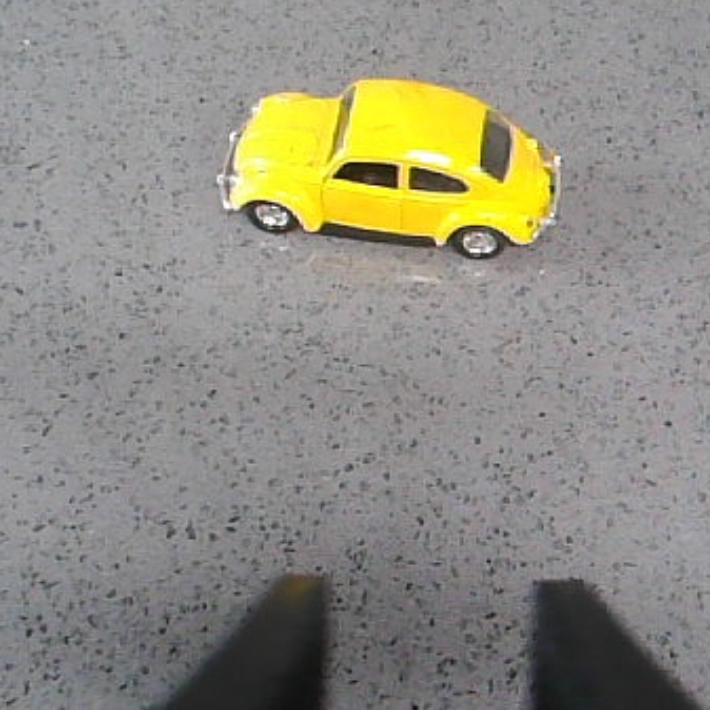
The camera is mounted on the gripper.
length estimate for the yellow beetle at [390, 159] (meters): 0.108
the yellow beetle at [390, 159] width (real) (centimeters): 4.9
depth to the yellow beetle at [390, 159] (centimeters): 31.9
